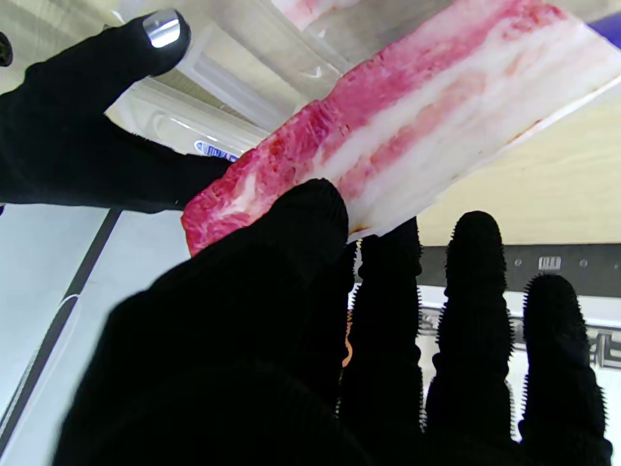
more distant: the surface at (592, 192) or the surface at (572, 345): surface at (592, 192)
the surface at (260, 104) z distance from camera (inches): 11.8
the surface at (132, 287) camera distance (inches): 46.1
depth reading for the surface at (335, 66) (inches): 9.4
